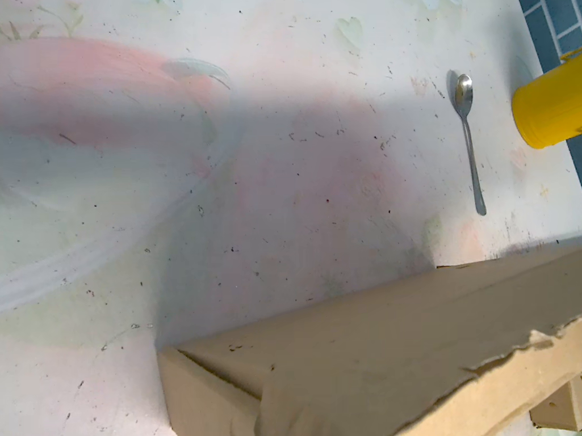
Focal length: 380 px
Operator: Pixel (45,207) vs pixel (309,26): is the first one farther from the camera?
(A) No
(B) Yes
Robot: A
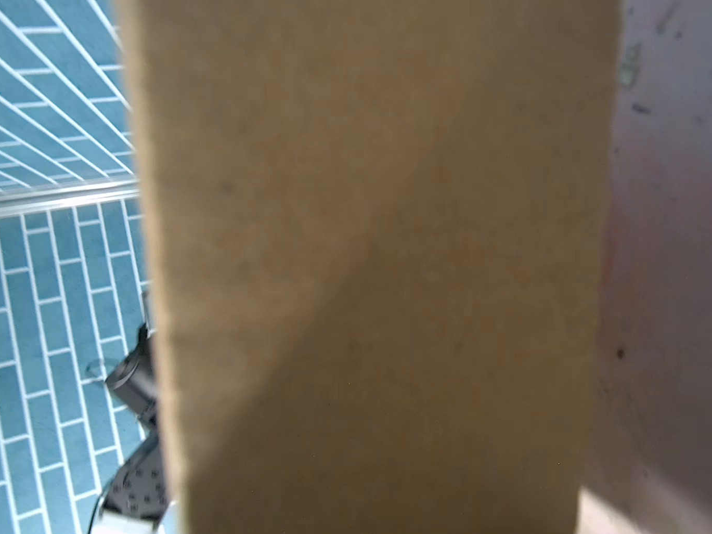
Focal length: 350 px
Operator: Pixel (321,528) vs pixel (656,425): is the first one farther from the camera?
(A) Yes
(B) No
Robot: B
